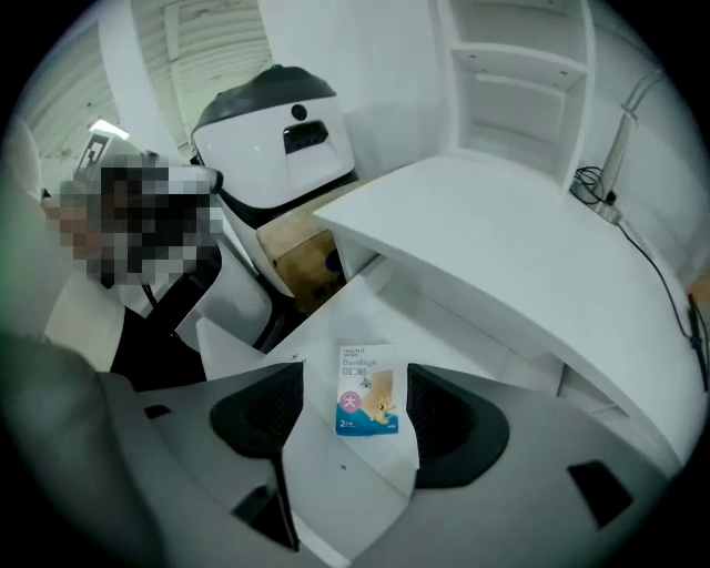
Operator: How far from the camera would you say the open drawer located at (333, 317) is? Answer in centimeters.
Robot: 27.0cm
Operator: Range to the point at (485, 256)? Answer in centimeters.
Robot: 10.7cm
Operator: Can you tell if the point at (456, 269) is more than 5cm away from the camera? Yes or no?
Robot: Yes
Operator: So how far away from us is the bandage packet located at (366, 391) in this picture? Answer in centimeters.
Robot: 22.5cm
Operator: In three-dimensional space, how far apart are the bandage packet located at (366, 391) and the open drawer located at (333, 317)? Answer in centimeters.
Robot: 12.6cm
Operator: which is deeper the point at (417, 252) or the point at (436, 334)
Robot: The point at (436, 334)
